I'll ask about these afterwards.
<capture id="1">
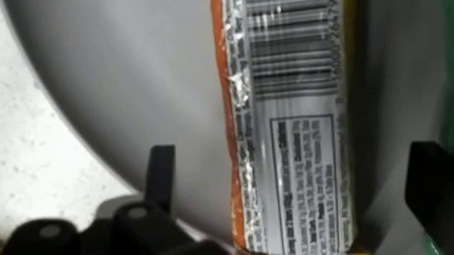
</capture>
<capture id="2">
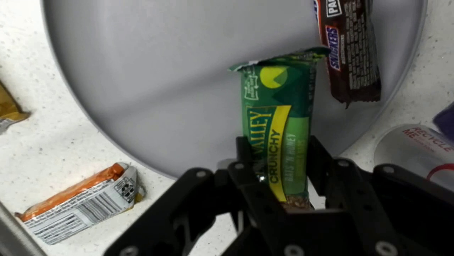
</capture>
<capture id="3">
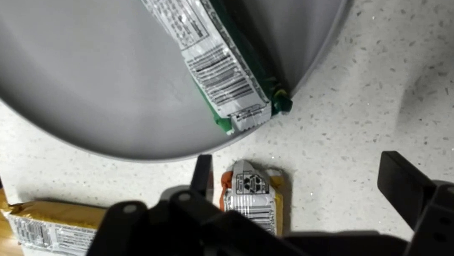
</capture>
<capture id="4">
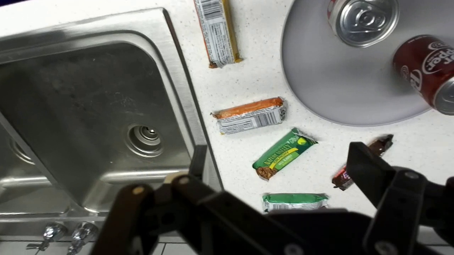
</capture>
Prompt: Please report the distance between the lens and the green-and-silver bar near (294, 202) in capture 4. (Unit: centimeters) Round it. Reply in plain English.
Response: The green-and-silver bar near (294, 202) in capture 4 appears at a camera distance of 53 centimetres.

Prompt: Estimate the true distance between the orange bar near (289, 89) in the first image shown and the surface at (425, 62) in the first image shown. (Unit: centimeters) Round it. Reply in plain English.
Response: The vector from the orange bar near (289, 89) in the first image shown to the surface at (425, 62) in the first image shown has a length of 5 centimetres.

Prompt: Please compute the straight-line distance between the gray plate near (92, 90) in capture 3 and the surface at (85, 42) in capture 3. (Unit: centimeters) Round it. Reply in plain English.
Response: The 3D distance between the gray plate near (92, 90) in capture 3 and the surface at (85, 42) in capture 3 comes to 3 centimetres.

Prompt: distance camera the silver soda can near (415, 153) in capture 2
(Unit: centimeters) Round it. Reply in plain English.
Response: The range from the camera to the silver soda can near (415, 153) in capture 2 is 20 centimetres.

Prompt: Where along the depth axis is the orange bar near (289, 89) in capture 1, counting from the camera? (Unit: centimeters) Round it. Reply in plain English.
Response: The picture puts the orange bar near (289, 89) in capture 1 at a depth of 17 centimetres.

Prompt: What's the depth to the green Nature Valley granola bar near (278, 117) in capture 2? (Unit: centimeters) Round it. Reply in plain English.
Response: The range from the camera to the green Nature Valley granola bar near (278, 117) in capture 2 is 15 centimetres.

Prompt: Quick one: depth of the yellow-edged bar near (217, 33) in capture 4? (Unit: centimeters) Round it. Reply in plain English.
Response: The distance between the lens and the yellow-edged bar near (217, 33) in capture 4 is 34 centimetres.

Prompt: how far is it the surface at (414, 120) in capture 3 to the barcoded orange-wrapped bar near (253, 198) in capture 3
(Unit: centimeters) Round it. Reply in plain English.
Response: Straight-line distance, the surface at (414, 120) in capture 3 to the barcoded orange-wrapped bar near (253, 198) in capture 3: 11 centimetres.

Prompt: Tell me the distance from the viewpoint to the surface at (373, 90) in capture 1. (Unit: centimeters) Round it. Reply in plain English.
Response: The surface at (373, 90) in capture 1 has a depth from the camera of 19 centimetres.

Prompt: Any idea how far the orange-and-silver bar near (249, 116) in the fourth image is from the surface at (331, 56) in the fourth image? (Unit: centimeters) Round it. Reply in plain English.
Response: As the crow flies, the orange-and-silver bar near (249, 116) in the fourth image to the surface at (331, 56) in the fourth image is 14 centimetres.

